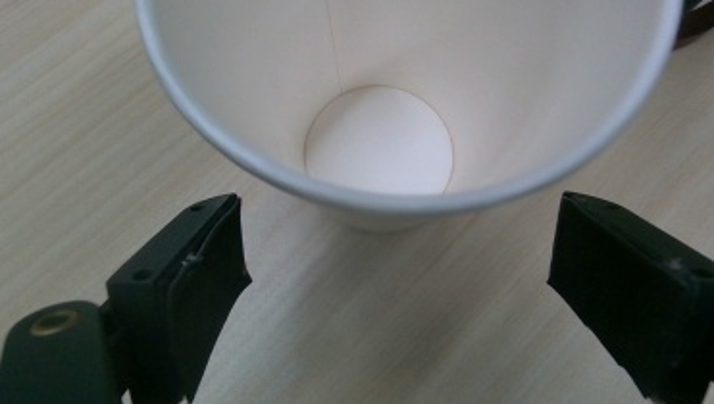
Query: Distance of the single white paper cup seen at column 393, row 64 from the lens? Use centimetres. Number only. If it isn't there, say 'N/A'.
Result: 16.2
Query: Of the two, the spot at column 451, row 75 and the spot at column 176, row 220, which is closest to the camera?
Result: spot at column 176, row 220
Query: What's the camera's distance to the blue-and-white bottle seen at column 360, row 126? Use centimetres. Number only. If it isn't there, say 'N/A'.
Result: N/A
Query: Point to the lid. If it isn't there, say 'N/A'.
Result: N/A
